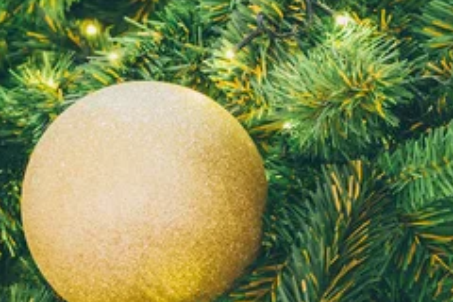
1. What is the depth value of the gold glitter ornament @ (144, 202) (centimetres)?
71.0 cm.
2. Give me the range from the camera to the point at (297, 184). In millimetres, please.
755 mm.
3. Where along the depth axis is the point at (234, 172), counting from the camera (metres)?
0.723 m.
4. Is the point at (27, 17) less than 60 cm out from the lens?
No.
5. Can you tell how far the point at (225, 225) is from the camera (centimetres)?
71.4 cm.
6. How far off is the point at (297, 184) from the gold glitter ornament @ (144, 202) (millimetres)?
89 mm.
